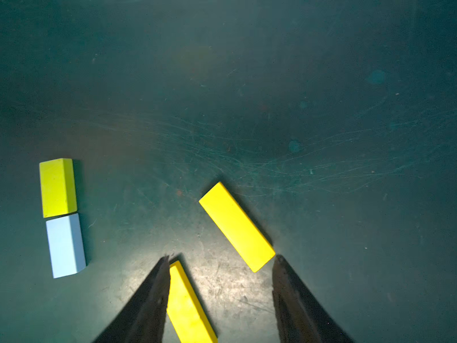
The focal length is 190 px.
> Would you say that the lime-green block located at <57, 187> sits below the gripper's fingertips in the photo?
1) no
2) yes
1
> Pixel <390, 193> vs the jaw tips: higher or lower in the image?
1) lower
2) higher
2
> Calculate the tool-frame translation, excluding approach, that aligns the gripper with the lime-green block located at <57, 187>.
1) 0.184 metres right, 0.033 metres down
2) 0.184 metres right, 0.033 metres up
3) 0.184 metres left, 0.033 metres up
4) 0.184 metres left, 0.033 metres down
4
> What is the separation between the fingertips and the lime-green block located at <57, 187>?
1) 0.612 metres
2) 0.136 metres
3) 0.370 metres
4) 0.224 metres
4
